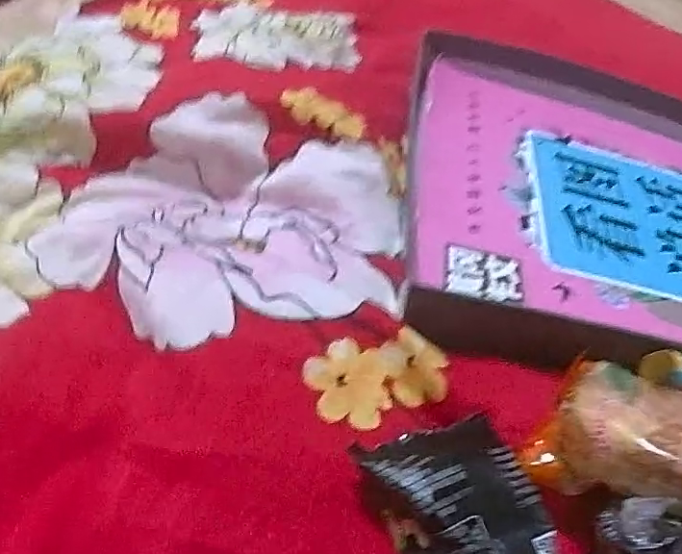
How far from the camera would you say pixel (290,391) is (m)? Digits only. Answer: 0.172
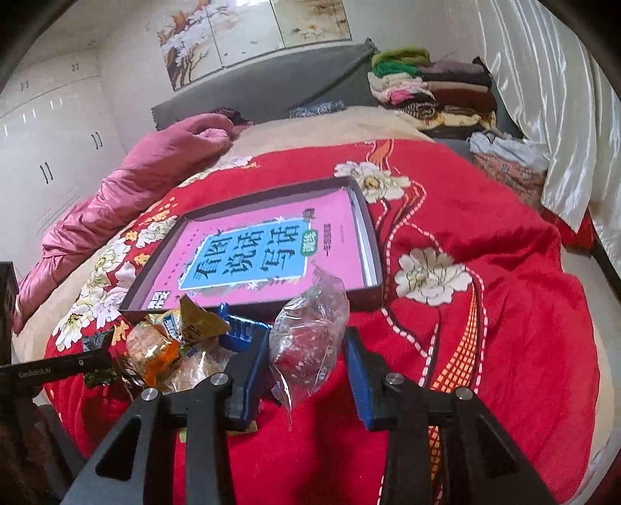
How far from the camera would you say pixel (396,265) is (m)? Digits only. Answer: 0.226
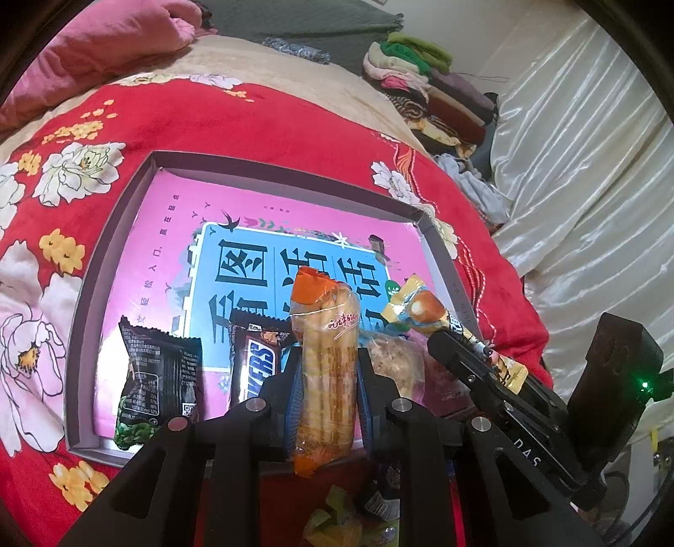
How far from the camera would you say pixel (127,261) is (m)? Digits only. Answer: 0.137
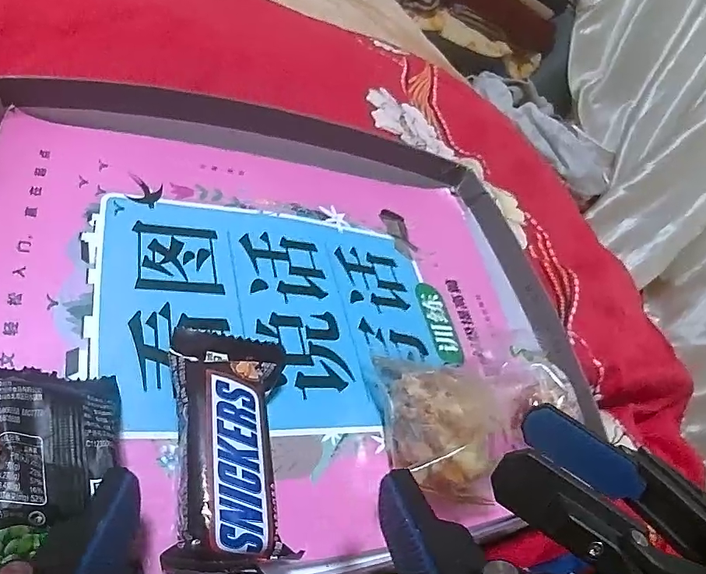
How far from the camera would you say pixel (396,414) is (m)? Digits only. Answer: 0.181
